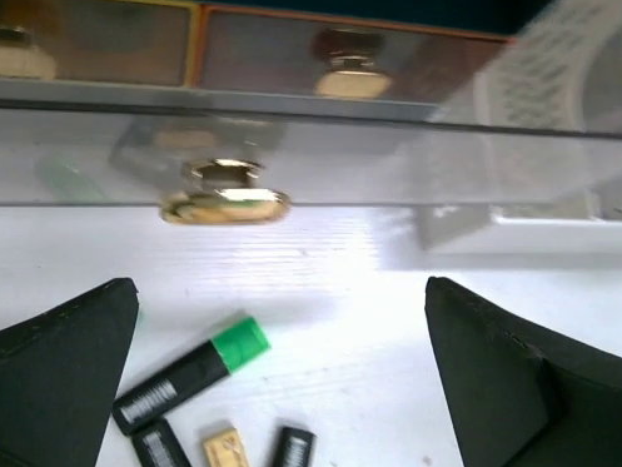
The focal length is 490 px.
The distance from the camera to pixel <379, 432> is 345 mm.
The camera sees the small tan block near <225, 457> at a depth of 301 mm.
The green marker near <193, 369> lies at roughly 305 mm from the camera.
Comparing how far pixel <120, 430> and pixel <418, 254> are from the camera, the farther is pixel <418, 254>.
Pixel <521, 24> appears at a camera distance of 254 mm.
The z-distance from the camera to pixel <605, 269> is 441 mm.
Of pixel <408, 256> and pixel <591, 407>, the one sitting further away is pixel <408, 256>.
The straight-line distance between the small tan block near <225, 457> and pixel <591, 407> is 276 mm.
